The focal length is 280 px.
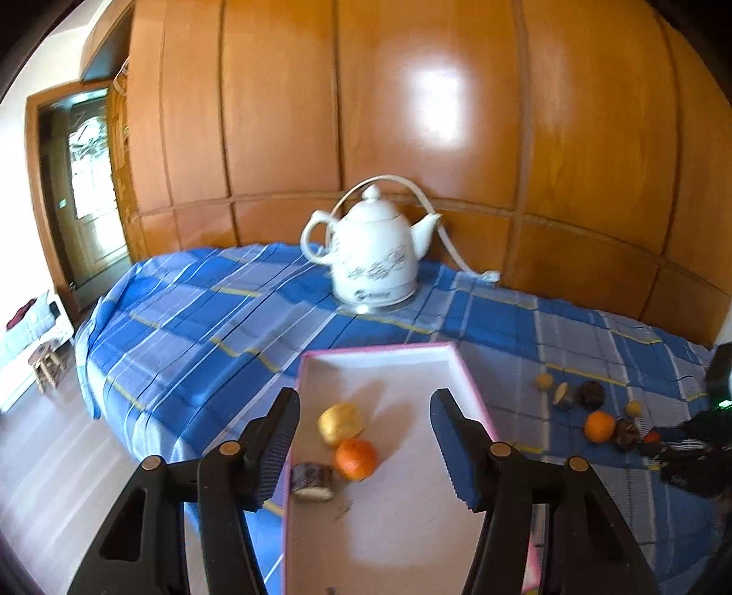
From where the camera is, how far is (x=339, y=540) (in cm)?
17.8

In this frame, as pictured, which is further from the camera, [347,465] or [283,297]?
[283,297]

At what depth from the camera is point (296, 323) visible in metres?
0.434

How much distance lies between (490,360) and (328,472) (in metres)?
0.263

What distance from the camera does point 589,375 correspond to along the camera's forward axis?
1.040 ft

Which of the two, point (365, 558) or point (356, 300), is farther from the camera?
point (356, 300)

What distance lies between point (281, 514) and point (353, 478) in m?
0.074

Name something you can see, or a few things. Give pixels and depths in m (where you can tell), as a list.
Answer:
- pink-rimmed white tray (389,357): 0.347 m
- wooden panel wall (366,115): 0.470 m
- yellow fruit (341,424): 0.255 m
- floor (55,458)
- dark cut fruit (312,481): 0.196 m
- white kettle (373,254): 0.414 m

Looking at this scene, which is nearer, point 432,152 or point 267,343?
point 267,343

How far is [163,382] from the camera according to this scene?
1.069ft

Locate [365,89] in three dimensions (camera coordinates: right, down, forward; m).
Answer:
(0.003, -0.473, 0.436)

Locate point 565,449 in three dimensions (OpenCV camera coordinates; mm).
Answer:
(227, 146, 230)

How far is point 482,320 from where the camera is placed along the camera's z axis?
1.422ft

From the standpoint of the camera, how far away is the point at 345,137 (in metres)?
0.515

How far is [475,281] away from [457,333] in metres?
0.202

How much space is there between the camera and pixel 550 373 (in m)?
0.330

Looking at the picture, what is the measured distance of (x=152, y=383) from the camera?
32.5cm

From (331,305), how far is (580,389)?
417 millimetres
